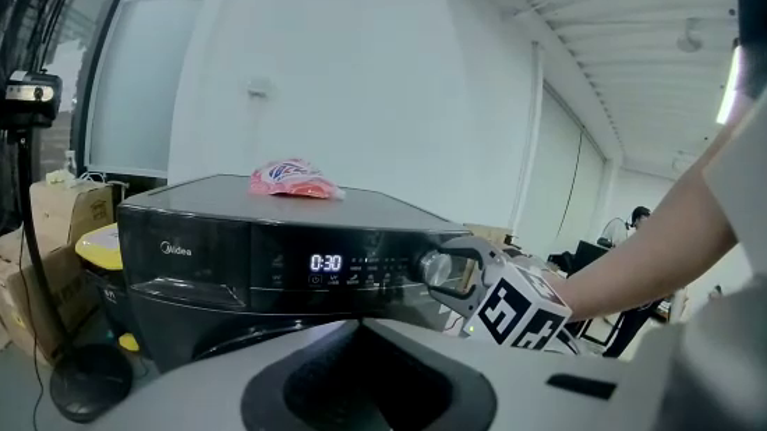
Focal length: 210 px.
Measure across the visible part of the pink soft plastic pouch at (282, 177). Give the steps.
Actual span ≈ 19.5 cm
Opposite edges: (251, 175), (329, 180)
Apparent span = sqrt((329 - 251)^2 + (180 - 175)^2) = 78 px
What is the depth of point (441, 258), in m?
0.319
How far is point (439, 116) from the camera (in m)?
1.087
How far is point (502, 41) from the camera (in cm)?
109.1
